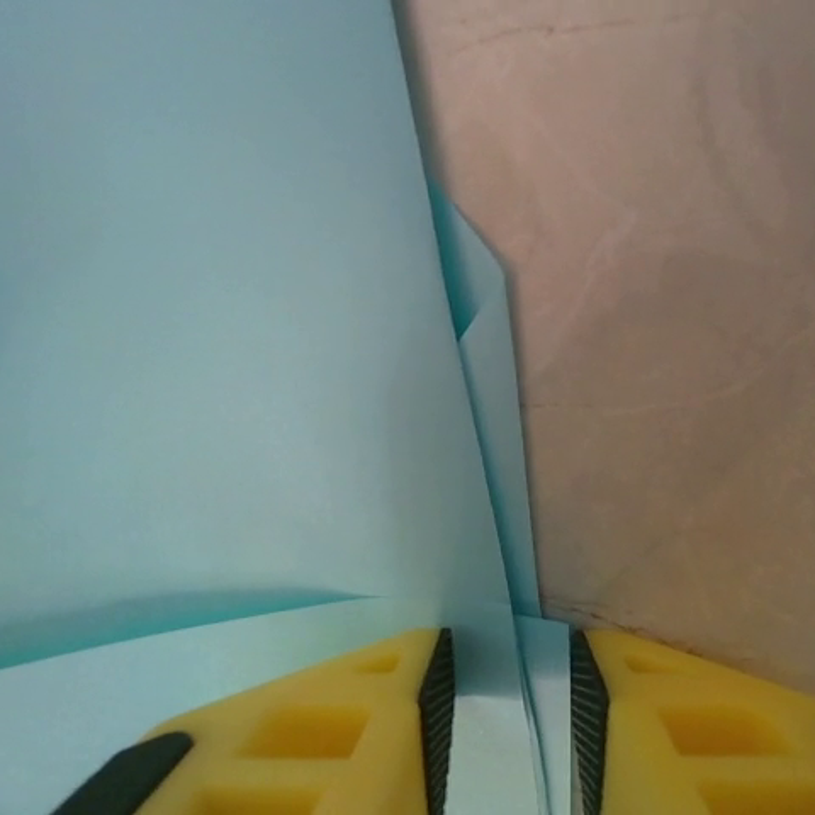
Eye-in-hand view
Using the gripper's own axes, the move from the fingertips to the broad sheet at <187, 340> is four centimetres to the left, four centimetres up and one centimetre forward.
